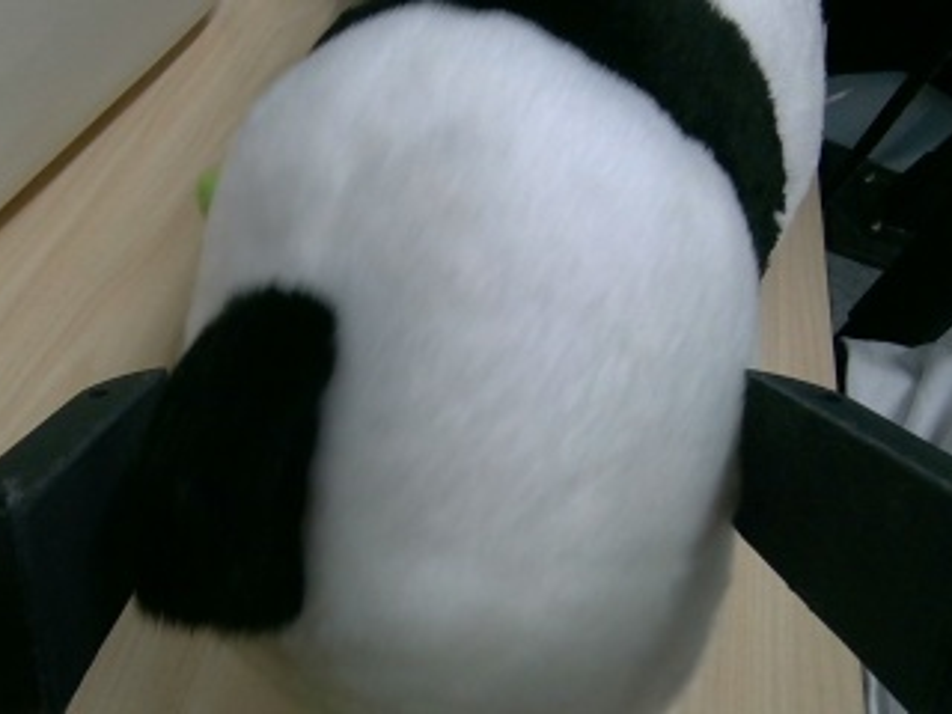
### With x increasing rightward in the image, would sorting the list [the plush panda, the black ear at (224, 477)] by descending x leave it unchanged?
Yes.

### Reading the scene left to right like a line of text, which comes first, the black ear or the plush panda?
The black ear.

